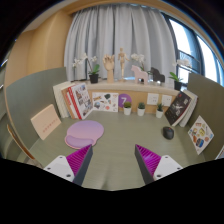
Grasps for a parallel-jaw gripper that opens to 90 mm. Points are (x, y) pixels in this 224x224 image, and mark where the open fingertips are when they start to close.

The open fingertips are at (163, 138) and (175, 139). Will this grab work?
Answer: No

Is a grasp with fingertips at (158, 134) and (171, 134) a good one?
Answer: No

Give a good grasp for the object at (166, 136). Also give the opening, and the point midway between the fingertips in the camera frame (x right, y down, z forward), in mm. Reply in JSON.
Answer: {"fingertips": [[162, 134], [174, 135]], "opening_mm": 82, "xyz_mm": [330, 135, 420]}

